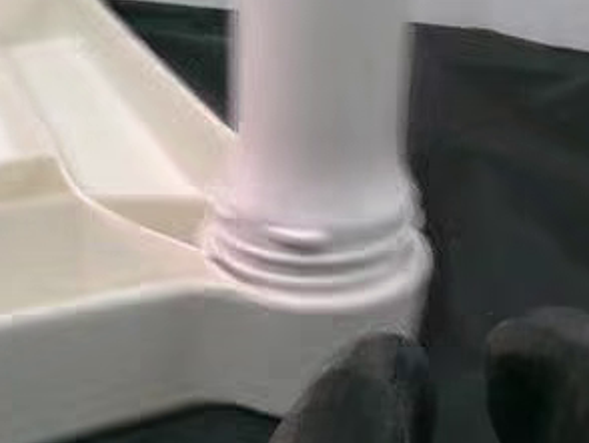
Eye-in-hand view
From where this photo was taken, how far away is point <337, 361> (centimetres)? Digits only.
8.9

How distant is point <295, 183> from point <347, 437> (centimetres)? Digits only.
8.6

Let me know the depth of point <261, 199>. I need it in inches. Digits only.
6.0

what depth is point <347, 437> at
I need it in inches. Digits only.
2.7

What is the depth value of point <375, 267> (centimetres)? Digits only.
15.6

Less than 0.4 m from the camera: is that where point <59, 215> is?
Yep

